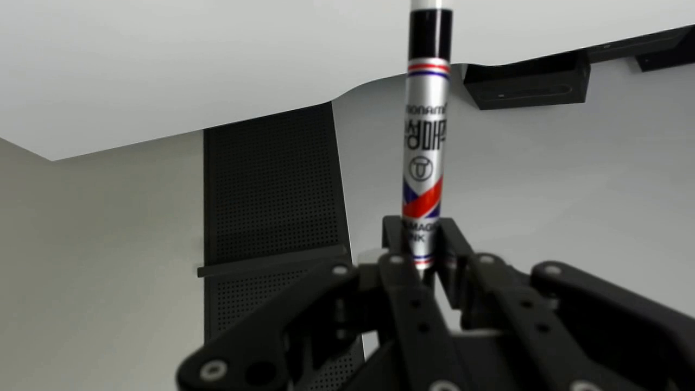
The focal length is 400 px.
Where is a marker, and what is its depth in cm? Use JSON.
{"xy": [423, 36], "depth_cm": 14.0}
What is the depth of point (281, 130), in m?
0.941
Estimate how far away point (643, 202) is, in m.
0.774
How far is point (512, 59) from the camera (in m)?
0.568
